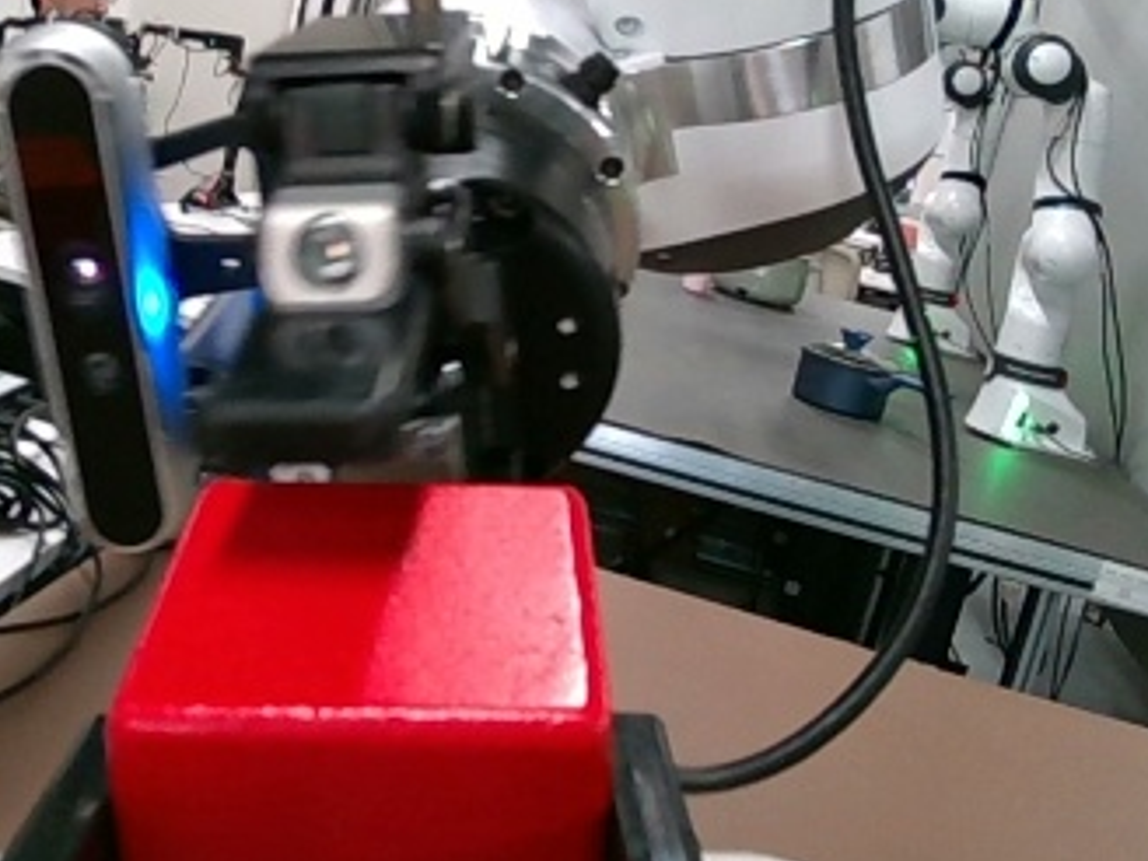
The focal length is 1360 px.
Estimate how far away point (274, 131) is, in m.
0.214
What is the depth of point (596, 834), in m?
0.131
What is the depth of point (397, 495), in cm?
16.5
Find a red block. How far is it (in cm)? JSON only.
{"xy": [362, 792], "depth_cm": 12.9}
